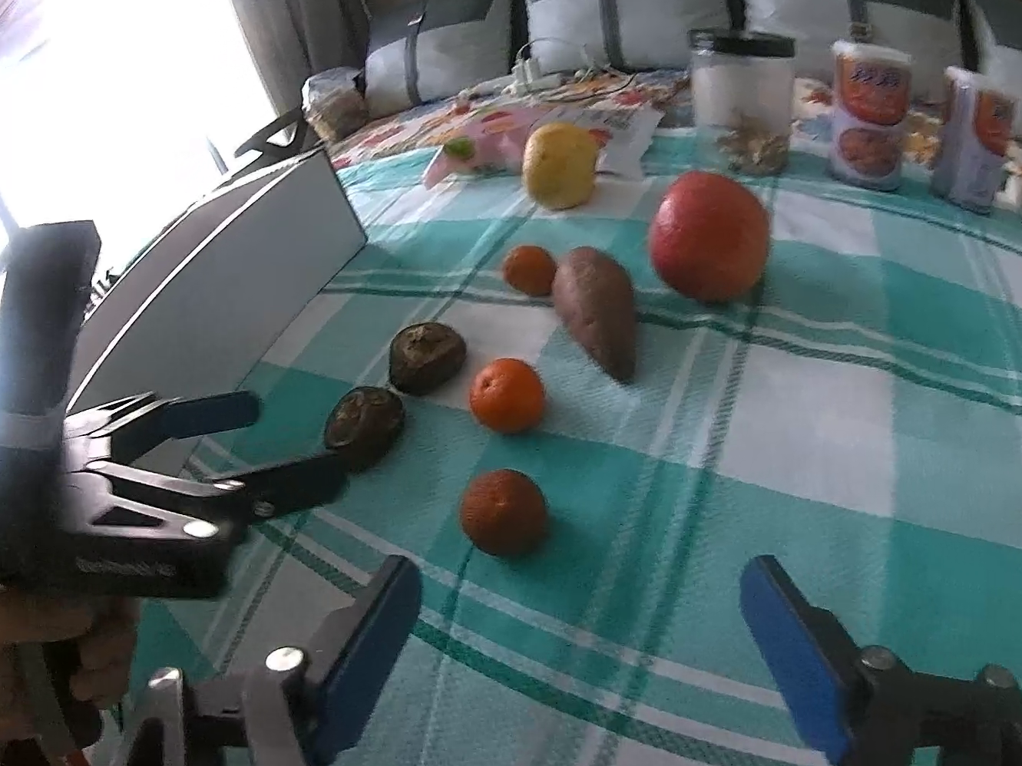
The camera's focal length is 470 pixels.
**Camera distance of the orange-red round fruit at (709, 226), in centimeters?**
approx. 19.0 cm

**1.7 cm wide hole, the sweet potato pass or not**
no

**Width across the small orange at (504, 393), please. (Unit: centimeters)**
approx. 3.2 cm

